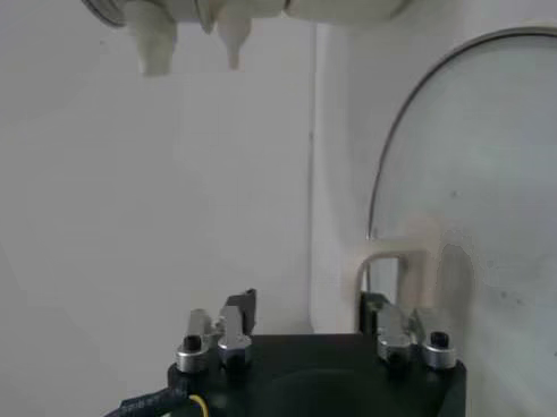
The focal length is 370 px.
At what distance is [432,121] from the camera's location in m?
0.24

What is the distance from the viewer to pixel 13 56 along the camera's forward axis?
0.54 metres

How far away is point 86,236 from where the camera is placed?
23.98 inches

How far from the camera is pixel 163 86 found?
57.0cm

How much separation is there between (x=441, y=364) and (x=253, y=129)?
0.50 m

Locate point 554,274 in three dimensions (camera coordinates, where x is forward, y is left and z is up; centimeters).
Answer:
(15.2, -11.6, -2.8)

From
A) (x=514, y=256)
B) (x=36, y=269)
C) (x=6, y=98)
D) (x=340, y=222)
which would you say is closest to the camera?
(x=514, y=256)

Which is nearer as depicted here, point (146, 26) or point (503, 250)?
point (503, 250)

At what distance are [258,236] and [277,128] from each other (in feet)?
0.60

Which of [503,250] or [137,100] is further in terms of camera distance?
[137,100]

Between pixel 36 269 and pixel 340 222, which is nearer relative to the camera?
pixel 340 222

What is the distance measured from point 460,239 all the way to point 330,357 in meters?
0.11

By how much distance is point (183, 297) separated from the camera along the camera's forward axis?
65.1 centimetres

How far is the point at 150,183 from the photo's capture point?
0.60 metres

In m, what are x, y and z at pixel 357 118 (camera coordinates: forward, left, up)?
(0.388, -0.083, 0.094)

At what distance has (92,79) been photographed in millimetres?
557

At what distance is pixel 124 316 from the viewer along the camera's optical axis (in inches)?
25.50

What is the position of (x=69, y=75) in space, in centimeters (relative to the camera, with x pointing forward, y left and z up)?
(55.2, 30.8, 19.6)

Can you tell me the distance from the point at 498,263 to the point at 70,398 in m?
0.76

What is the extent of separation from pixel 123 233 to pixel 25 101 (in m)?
0.24

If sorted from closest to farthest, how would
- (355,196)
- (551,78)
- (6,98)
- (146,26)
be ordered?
(551,78), (146,26), (355,196), (6,98)

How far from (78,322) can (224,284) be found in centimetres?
25.6

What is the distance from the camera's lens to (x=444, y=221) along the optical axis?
0.756ft
